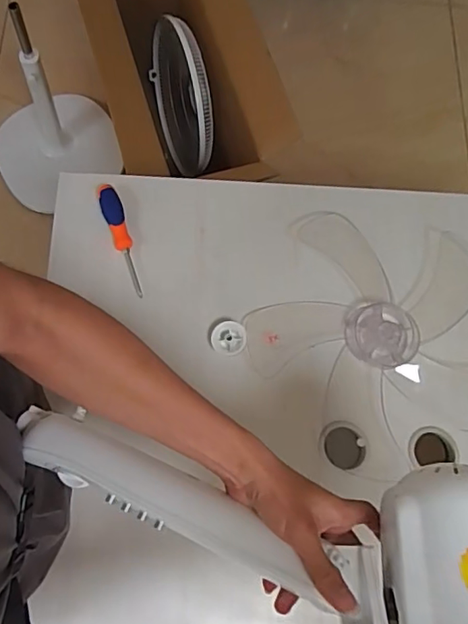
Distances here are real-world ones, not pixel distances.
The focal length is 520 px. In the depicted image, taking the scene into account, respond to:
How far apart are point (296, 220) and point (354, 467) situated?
0.36m

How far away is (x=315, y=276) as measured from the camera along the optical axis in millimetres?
808

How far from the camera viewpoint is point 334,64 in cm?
175.3

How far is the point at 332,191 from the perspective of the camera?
32.69 inches

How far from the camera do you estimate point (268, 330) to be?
0.77m

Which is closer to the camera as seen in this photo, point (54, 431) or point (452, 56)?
point (54, 431)

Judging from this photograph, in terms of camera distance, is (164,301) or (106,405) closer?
(106,405)

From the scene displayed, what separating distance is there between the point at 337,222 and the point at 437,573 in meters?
0.52

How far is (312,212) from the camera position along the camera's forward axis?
0.82m

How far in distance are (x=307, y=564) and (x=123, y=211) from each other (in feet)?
1.72

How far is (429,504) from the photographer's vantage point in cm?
45.7

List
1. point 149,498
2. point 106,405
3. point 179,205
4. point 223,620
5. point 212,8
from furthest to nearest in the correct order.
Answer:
point 212,8, point 179,205, point 223,620, point 149,498, point 106,405

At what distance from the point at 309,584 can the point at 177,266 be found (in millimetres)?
463

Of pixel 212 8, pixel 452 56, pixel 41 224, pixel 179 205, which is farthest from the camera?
pixel 452 56

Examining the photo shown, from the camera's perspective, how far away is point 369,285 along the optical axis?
0.83 m

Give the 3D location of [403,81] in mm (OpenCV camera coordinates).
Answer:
(542, -768, 1779)

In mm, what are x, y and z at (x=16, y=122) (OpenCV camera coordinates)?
(-702, -614, 1535)

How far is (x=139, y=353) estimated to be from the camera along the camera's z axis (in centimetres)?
44.2

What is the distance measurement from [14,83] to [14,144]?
0.23 meters

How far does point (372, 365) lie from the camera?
0.79m

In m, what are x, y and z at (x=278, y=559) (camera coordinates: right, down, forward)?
(0.031, 0.199, 0.452)

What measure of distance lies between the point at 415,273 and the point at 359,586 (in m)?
0.51
